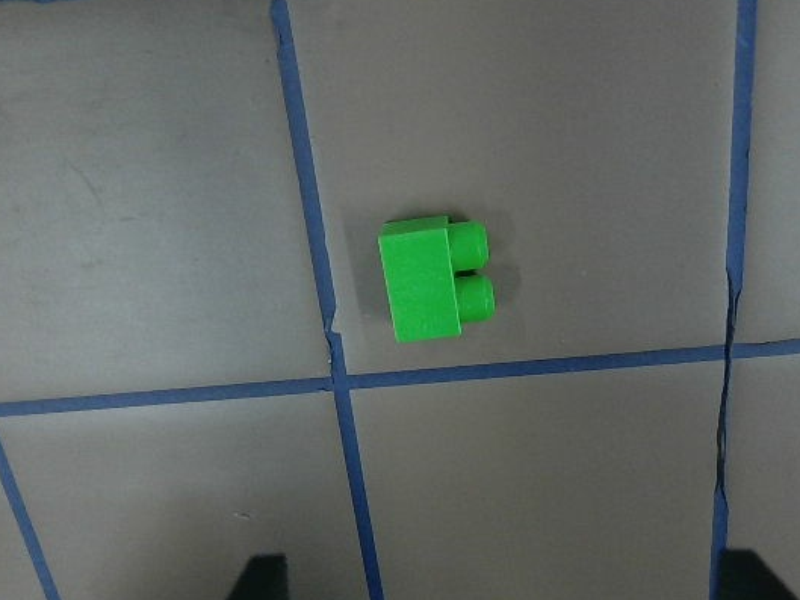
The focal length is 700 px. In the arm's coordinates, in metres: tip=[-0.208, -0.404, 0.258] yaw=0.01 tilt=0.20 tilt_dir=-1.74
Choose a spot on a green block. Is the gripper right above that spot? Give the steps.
Green block: at (431, 254)
Spot straight below the gripper: (482, 286)
Error right in the image ≈ -0.027 m
Error up in the image ≈ 0.021 m
Image right, in the arm's axes = (cos(yaw), sin(yaw)) = (cos(0.01), sin(0.01)) = (1.000, 0.010)
Image up, in the arm's axes = (-sin(yaw), cos(yaw)) = (-0.010, 1.000)
Move = error right * image right + error up * image up = -0.027 * (1.000, 0.010) + 0.021 * (-0.010, 1.000) = (-0.027, 0.021) m
New position = tip + move = (-0.208, -0.404) + (-0.027, 0.021) = (-0.235, -0.383) m
Length of the move = sqrt((-0.027)^2 + 0.021^2) = 0.034 m
Lined up (within 0.02 m)? 0.034 >= 0.02, so no
